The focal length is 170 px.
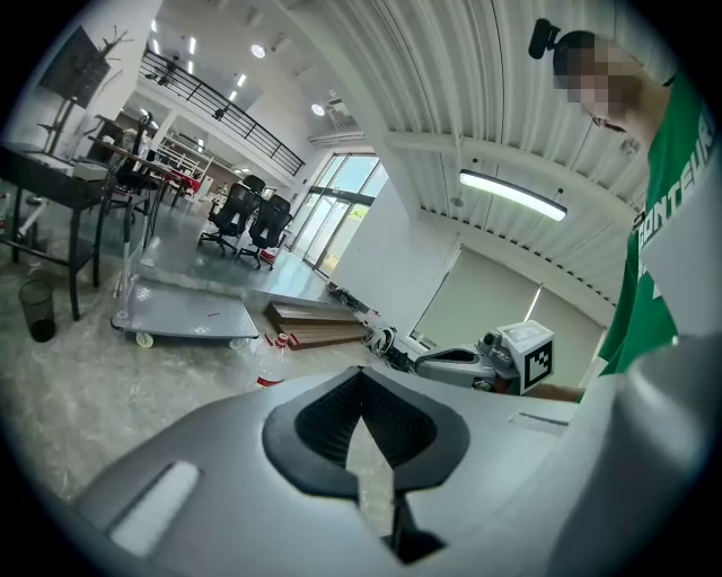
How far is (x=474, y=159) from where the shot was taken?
4.755ft

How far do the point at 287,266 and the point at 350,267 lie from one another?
4.887ft

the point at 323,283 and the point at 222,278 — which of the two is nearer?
the point at 222,278

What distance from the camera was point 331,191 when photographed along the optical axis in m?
5.512

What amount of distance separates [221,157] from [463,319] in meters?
9.270

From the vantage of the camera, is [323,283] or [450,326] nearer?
[450,326]

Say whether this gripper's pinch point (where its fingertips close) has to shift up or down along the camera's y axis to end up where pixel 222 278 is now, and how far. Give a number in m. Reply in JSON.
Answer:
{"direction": "up", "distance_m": 0.148}

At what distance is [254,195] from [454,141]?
251.5 centimetres

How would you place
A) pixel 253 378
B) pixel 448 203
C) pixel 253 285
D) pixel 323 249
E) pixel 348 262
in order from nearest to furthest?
pixel 253 378 → pixel 253 285 → pixel 448 203 → pixel 348 262 → pixel 323 249

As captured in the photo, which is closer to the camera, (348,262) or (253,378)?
(253,378)

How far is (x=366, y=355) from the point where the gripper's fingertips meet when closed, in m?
2.598

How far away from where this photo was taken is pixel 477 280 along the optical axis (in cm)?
287.8

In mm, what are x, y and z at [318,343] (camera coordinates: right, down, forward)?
(-492, 672, 1979)

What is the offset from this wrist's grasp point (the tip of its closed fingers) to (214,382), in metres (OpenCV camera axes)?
(-0.956, 0.571, 0.723)

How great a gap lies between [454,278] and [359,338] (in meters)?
2.151

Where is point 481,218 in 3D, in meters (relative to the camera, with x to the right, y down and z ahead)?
(2.098, -1.208, 2.454)

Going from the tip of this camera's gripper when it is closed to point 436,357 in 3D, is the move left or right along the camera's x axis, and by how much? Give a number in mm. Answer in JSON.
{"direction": "right", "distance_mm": 113}

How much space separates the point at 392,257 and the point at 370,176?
308.6cm

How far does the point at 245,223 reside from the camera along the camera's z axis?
7.055ft

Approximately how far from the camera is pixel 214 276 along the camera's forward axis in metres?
1.448

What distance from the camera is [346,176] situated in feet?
17.612

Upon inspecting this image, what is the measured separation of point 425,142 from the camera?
1.495m

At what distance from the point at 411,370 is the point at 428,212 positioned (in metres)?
3.161

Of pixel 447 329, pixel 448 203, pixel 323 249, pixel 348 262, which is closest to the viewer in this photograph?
pixel 448 203

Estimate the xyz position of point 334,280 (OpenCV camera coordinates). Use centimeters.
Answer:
(-63.3, -20.0, 429.2)

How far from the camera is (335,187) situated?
5500mm

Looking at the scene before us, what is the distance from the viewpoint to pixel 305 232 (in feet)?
19.171
